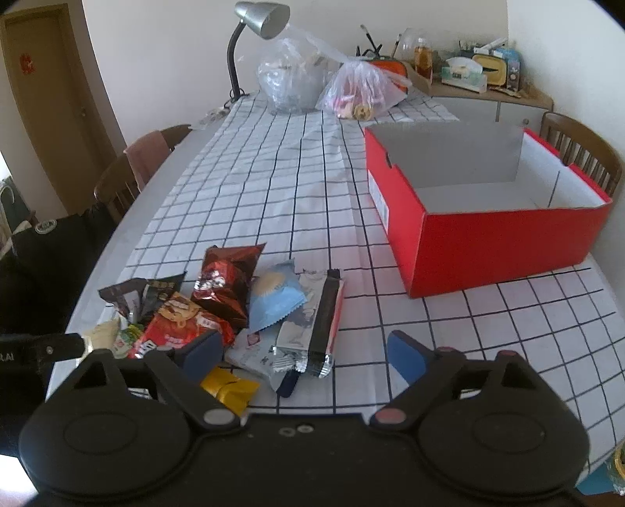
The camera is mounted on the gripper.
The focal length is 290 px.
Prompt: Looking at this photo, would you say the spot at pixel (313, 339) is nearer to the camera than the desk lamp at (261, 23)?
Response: yes

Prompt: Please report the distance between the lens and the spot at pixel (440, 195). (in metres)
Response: 0.399 m or so.

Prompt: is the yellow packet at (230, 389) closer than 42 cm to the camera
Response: yes

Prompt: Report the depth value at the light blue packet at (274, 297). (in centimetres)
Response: Estimated at 26.3 cm.

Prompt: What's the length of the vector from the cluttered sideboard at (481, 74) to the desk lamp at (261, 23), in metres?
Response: About 0.759 m.

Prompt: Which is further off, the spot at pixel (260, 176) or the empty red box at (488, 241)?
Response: The spot at pixel (260, 176) is more distant.

